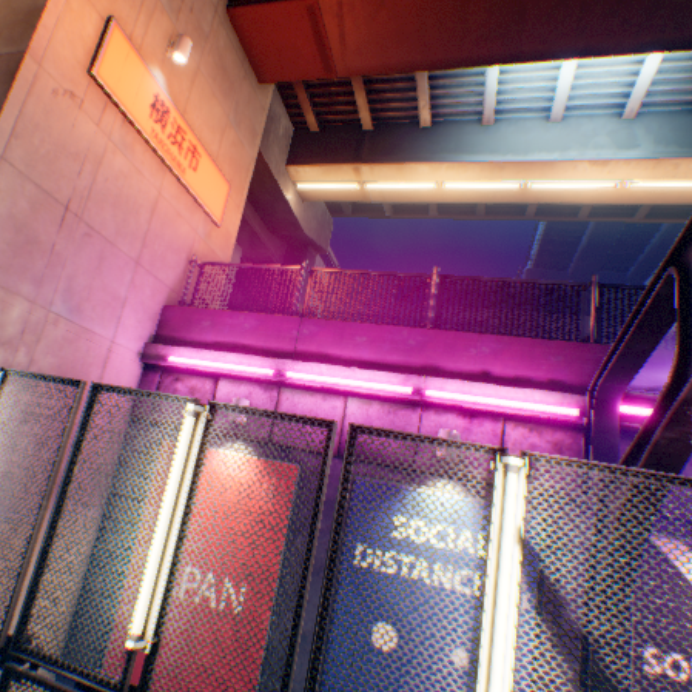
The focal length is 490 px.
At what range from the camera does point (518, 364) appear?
7908 millimetres

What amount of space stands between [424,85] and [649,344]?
1089cm

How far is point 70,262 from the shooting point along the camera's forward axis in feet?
23.4

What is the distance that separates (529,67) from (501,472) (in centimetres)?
1295

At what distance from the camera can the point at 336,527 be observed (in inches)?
149

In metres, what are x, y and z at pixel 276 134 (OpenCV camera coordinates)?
(-2.19, -6.46, 14.89)

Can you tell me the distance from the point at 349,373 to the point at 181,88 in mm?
6552

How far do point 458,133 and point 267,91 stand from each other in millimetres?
5716

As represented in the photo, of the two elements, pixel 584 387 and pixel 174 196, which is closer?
pixel 584 387

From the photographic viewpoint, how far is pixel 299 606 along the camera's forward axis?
3669 millimetres

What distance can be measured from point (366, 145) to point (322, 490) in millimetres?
13744

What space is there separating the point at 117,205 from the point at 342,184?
957 centimetres

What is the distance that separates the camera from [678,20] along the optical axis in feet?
32.4

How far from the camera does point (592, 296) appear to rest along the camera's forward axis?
8398 mm

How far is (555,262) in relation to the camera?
5405 cm

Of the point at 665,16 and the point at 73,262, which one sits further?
the point at 665,16

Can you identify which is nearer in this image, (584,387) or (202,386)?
(584,387)

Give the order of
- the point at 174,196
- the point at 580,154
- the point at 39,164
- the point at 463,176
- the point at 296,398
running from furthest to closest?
the point at 463,176, the point at 580,154, the point at 174,196, the point at 296,398, the point at 39,164

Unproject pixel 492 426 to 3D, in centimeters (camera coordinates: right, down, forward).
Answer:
(214, 120, 766)

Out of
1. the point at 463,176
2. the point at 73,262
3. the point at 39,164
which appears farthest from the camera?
the point at 463,176

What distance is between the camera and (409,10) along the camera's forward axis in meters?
10.2

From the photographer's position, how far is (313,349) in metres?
8.64

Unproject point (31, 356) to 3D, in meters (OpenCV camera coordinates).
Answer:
(-4.51, 0.16, 6.63)
